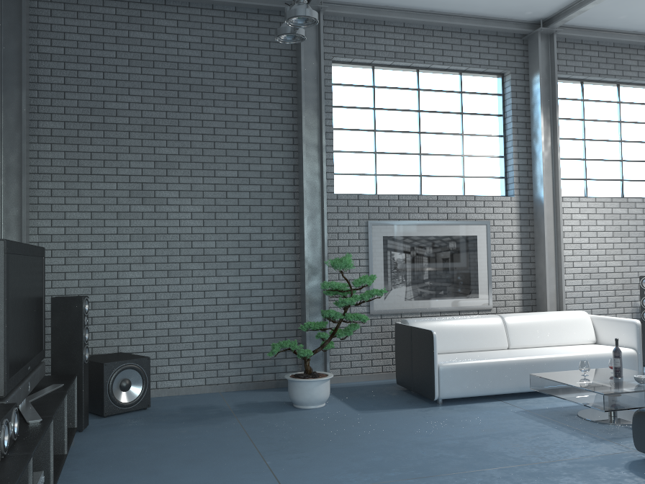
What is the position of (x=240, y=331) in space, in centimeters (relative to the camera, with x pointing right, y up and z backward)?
(-84, -91, -649)

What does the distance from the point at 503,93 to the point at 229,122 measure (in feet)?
11.0

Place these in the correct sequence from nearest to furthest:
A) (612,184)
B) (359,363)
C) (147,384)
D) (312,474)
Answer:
(312,474), (147,384), (359,363), (612,184)

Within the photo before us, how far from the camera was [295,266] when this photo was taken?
6677 millimetres

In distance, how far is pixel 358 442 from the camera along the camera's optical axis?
4515 mm

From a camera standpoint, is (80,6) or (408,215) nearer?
(80,6)

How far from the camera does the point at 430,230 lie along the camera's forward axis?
7104mm

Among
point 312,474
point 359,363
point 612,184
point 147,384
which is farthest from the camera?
point 612,184

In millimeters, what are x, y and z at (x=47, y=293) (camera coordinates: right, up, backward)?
(-2582, -482, -6001)

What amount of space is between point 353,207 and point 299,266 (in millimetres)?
873

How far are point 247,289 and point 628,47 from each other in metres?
5.64

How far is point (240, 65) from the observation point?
6592mm

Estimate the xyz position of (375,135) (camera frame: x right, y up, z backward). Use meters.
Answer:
(0.60, 1.20, -7.17)

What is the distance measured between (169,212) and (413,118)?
9.75ft

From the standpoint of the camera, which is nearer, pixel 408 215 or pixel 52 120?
pixel 52 120

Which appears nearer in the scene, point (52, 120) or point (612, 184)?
point (52, 120)

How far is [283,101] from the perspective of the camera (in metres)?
6.71

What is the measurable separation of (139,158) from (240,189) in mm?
1032

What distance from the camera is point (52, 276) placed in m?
6.02

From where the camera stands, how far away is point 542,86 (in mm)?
7350

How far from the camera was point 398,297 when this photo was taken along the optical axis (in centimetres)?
697

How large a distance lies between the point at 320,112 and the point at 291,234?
1293 mm

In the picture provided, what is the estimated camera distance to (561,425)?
487 cm
